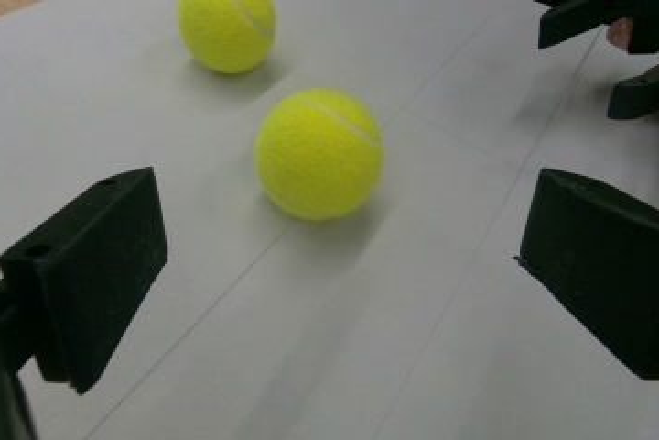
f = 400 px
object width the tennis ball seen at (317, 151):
0.062 metres.
